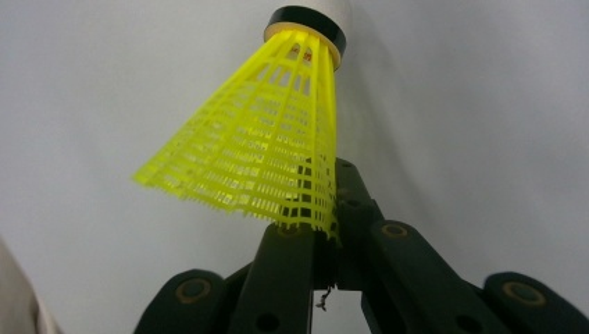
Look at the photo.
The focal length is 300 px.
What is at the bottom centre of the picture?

It is a dark robot gripper with jointed fingers.

Find the distance between the shuttlecock at (270,139) and the camera. Use inches. Just the number.

2.9

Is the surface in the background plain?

Yes, the background surface is a plain pale grey.

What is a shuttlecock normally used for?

Playing badminton

Compute the depth of pixel (184,66) in camera coordinates. Use inches. Just the number.

5.7

